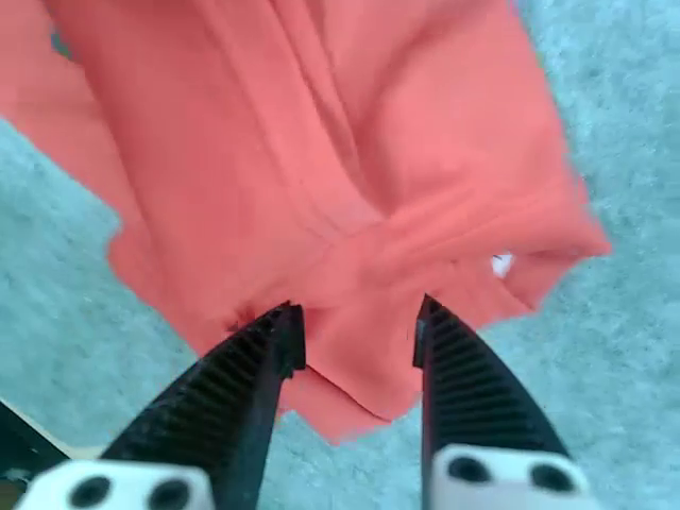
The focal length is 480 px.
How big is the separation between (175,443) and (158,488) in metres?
0.011

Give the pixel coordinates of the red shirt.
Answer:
(320,159)

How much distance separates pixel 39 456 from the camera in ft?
0.845

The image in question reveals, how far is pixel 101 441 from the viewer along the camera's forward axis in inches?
10.04

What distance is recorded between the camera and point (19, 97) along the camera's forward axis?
16.2 cm

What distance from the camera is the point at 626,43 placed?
0.482 ft

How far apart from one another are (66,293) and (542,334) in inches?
7.95

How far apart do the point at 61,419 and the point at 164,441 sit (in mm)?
204

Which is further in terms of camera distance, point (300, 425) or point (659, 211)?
point (300, 425)

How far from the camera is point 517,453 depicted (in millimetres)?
79

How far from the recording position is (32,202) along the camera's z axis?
18.6 cm

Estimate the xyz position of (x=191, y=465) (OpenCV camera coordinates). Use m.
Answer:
(-0.023, 0.036, 0.079)

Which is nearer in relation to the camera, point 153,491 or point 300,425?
point 153,491

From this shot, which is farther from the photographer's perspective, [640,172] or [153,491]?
[640,172]

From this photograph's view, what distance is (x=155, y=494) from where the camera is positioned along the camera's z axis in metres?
0.072

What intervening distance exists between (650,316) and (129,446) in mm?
198

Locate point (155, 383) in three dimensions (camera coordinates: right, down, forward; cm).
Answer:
(-8.5, 6.4, 23.0)

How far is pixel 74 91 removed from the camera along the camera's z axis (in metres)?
0.160
